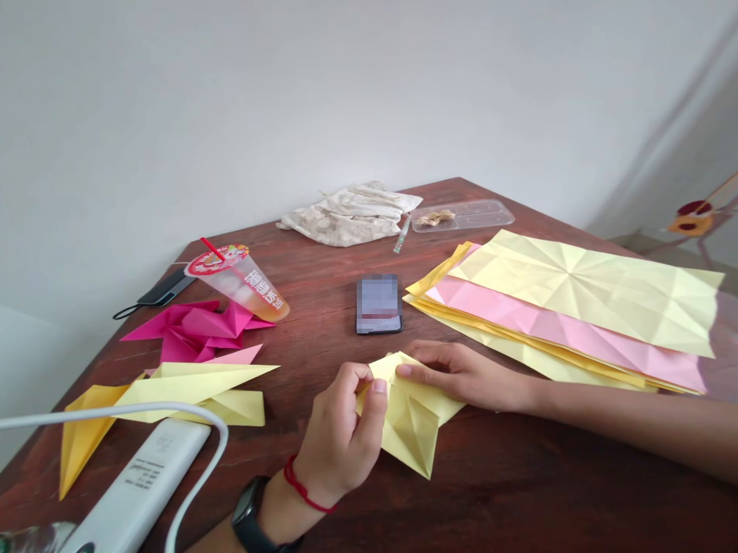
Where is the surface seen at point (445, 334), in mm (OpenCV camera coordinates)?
(107, 109, 347)

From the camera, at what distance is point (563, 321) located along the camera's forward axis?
1.045 feet

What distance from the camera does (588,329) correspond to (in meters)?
0.30

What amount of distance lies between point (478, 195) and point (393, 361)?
644 millimetres

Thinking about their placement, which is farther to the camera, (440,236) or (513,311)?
(440,236)

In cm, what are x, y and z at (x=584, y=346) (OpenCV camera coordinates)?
(25.0, 10.8, 29.1)

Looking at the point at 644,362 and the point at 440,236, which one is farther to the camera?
the point at 440,236

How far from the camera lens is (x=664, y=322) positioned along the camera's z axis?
0.30 meters

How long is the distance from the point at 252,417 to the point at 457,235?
537mm

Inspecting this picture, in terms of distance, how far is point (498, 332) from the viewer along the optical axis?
0.33 metres

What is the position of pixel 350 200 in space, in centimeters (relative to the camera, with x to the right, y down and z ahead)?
(-5.6, -28.8, 68.0)

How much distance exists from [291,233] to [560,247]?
0.64m

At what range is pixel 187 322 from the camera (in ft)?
1.37

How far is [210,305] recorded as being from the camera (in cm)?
43.9

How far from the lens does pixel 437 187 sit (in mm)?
768

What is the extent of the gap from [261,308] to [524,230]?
1.825 ft

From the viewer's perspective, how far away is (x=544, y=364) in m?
0.29

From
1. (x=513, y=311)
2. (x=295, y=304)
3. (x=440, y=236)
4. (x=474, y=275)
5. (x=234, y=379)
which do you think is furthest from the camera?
(x=440, y=236)

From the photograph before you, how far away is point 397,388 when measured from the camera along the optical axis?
0.25 metres

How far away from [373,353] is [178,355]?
0.32m

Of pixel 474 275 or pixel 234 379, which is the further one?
pixel 474 275

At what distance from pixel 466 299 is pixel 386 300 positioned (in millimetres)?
122

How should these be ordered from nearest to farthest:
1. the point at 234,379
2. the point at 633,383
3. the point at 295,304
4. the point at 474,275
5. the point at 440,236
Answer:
1. the point at 633,383
2. the point at 234,379
3. the point at 474,275
4. the point at 295,304
5. the point at 440,236
